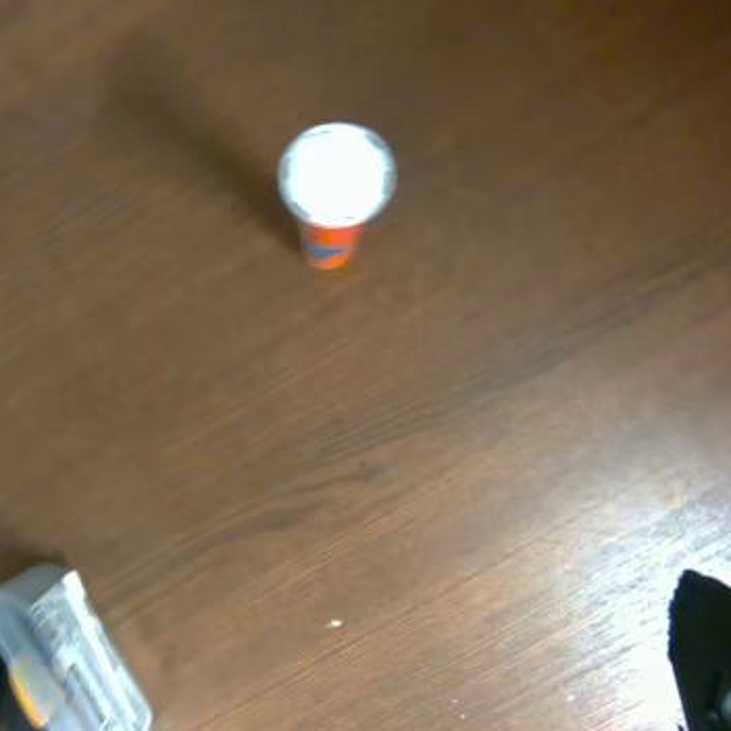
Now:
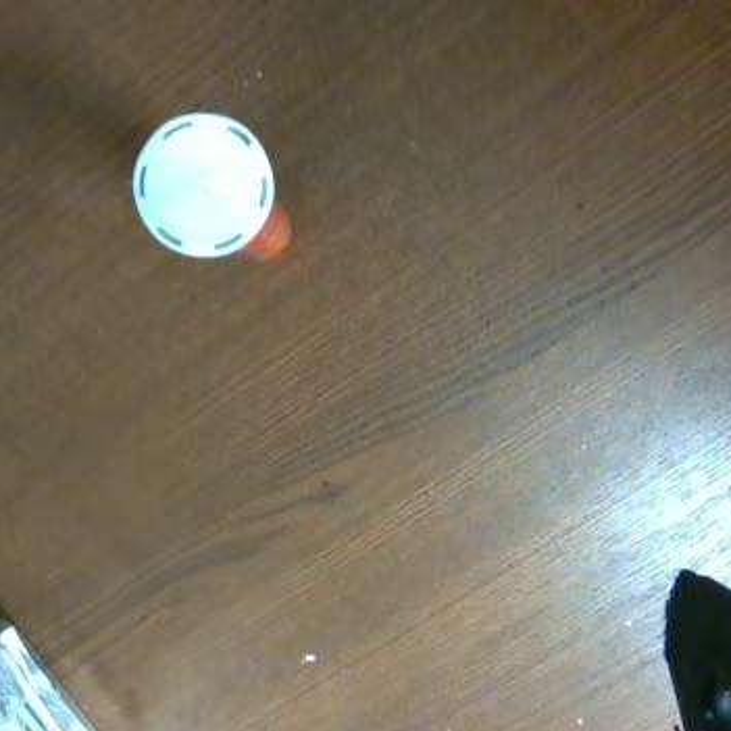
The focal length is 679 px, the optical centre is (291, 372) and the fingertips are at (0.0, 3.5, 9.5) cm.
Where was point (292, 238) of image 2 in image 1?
[353, 255]
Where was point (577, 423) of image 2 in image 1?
[579, 428]
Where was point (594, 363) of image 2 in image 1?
[594, 379]
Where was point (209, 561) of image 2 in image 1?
[255, 527]
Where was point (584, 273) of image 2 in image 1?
[589, 304]
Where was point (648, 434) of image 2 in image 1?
[637, 442]
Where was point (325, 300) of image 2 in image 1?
[376, 309]
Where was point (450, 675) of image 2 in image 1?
[459, 648]
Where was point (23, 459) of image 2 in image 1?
[102, 423]
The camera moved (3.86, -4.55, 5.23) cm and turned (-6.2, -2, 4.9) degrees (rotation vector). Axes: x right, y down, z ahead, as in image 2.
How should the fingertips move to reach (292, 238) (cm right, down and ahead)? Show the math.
Same point in image 1: (353, 255)
Lens distortion: small
With the camera's turn undone = (353, 255) rotated by (6.2, 2, -4.9) degrees = (365, 171)
Parallax in x = 365 − 292 = 73 px
Pixels from centre = 365 − 291 = 74 px
Depth = (focal length × move right − pixels from centre × move ahead) ÷ parallax = (679 × 3.86 − 74 × 5.23) ÷ 73 = (2620.94 − 387.02) ÷ 73 = 2233.92 ÷ 73 = 30.6 cm
Right of the camera = (x − centre x) × depth ÷ focal length = (292 − 291) × 30.6 ÷ 679 = 0.0 cm
Down from the camera = (y − centre y) × depth ÷ focal length = (238 − 372) × 30.6 ÷ 679 = -6.0 cm
Offset = (right, down, depth) − fingertips = (0.0, -6.0, 30.6) − (0.0, 3.5, 9.5) = (0.0, -9.5, 21.1) cm
If I closed now, would that point be between the fingertips? no
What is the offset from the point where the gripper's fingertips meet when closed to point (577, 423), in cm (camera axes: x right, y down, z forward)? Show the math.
Same point in image 1: (579, 428)
Lens distortion: small
With the camera's turn undone = (579, 428) rotated by (6.2, 2, -4.9) degrees = (608, 329)
Parallax in y = 329 − 423 = -94 px
Pixels from centre = 329 − 372 = -43 px
Depth = (focal length × move down − pixels from centre × move ahead) ÷ parallax = (679 × (-4.55) − (-43) × 5.23) ÷ (-94) = (-3089.45 − (-224.89)) ÷ (-94) = -2864.56 ÷ (-94) = 30.5 cm
Right of the camera = (x − centre x) × depth ÷ focal length = (577 − 291) × 30.5 ÷ 679 = 12.8 cm
Down from the camera = (y − centre y) × depth ÷ focal length = (423 − 372) × 30.5 ÷ 679 = 2.3 cm
Offset = (right, down, depth) − fingertips = (12.8, 2.3, 30.5) − (0.0, 3.5, 9.5) = (12.8, -1.2, 21.0) cm
If I closed now, would that point be between the fingertips? no
